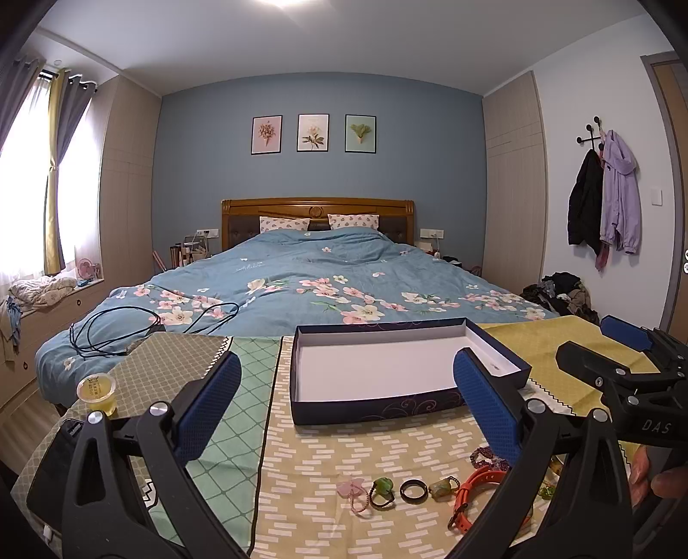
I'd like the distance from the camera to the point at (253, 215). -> about 2.28 m
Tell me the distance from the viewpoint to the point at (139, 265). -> about 2.09 m
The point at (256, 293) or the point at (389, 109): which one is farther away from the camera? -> the point at (389, 109)
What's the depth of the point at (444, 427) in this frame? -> about 0.23 m
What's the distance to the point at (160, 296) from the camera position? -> about 0.85 m
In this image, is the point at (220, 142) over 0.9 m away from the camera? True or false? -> true
